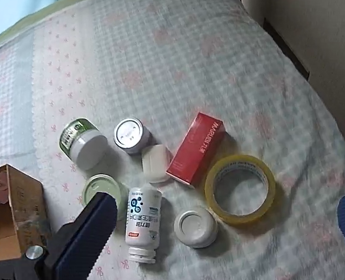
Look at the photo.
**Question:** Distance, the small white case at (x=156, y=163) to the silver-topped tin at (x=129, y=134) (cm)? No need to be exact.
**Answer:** approximately 6 centimetres

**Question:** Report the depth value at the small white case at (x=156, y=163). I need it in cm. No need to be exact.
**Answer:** approximately 40 centimetres

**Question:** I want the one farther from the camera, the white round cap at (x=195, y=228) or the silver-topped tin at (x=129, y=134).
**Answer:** the silver-topped tin

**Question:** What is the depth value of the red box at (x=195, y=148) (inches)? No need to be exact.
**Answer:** approximately 14 inches

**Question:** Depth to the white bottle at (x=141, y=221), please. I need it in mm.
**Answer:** approximately 340 millimetres

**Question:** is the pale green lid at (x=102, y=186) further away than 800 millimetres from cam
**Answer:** no

